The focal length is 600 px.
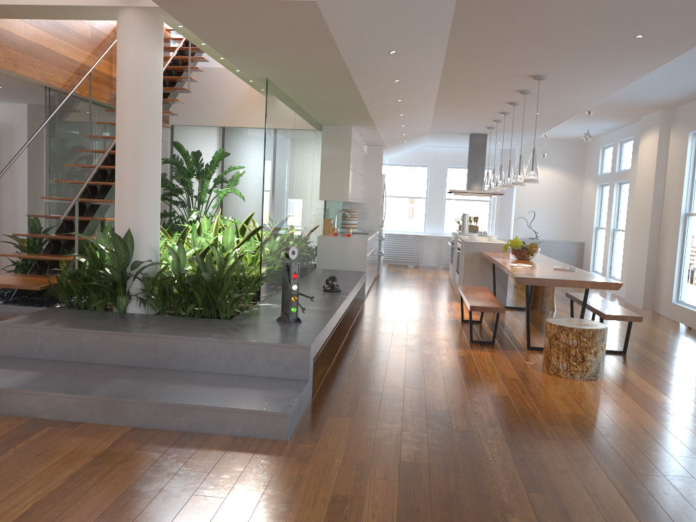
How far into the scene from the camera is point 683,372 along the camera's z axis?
16.4ft

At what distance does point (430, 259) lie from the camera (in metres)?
13.0

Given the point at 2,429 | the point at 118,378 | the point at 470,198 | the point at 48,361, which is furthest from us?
the point at 470,198

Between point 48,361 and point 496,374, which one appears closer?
point 48,361

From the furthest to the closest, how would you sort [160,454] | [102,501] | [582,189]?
[582,189], [160,454], [102,501]

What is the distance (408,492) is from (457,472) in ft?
1.12

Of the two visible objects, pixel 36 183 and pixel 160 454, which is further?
pixel 36 183

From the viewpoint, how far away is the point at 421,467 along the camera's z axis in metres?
2.92

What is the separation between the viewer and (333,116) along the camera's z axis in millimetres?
7086

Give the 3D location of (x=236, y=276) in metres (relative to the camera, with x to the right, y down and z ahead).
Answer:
(-0.91, 0.13, 4.96)

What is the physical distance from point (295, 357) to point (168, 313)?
56.9 inches

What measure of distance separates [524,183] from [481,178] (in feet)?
12.4

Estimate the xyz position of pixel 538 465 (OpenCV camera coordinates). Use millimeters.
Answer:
(951, 1022, 3006)

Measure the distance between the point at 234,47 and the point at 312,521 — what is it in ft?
10.0

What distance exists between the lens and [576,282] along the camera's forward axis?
510 cm

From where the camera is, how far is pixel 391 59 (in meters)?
4.64

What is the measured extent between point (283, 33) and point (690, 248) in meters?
6.05

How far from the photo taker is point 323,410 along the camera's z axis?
366cm

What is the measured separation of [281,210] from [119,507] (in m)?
3.69

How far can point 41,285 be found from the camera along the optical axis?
452 centimetres

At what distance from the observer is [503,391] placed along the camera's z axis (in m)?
4.21

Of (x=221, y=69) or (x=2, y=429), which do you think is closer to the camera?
(x=2, y=429)

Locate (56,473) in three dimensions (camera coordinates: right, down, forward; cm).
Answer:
(-130, 94, 268)
